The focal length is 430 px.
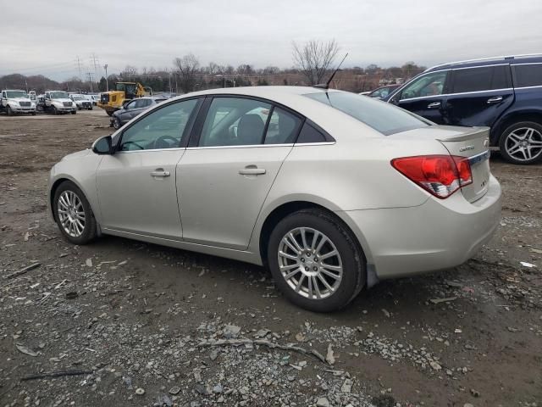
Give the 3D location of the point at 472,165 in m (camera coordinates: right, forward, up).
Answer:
(1.35, 2.91, 0.25)

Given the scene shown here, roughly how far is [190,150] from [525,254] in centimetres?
323

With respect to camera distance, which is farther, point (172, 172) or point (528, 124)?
point (528, 124)

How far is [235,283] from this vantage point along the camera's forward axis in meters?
3.65

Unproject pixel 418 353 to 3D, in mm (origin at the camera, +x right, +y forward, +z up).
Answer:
(906, 2652, -916)

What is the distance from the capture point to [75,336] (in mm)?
2926

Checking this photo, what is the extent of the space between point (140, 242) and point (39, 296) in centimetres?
132

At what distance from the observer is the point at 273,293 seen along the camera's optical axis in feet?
11.3

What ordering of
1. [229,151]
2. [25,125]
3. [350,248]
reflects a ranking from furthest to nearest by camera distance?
[25,125], [229,151], [350,248]

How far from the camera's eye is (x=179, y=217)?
3.69m

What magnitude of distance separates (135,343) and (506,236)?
379cm

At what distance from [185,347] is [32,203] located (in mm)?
4883

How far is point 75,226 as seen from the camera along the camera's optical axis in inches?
180

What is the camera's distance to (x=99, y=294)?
3518 mm

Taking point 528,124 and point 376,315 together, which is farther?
point 528,124

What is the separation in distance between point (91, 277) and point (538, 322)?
3.53 metres

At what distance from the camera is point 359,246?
9.37 ft

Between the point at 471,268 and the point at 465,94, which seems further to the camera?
the point at 465,94

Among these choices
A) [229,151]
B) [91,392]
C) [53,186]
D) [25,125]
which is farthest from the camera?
[25,125]

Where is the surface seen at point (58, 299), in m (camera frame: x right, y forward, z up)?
(-1.69, 3.44, -0.76)

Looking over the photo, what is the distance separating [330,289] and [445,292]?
40.9 inches

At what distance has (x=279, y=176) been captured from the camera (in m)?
3.08

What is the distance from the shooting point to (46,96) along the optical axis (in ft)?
130
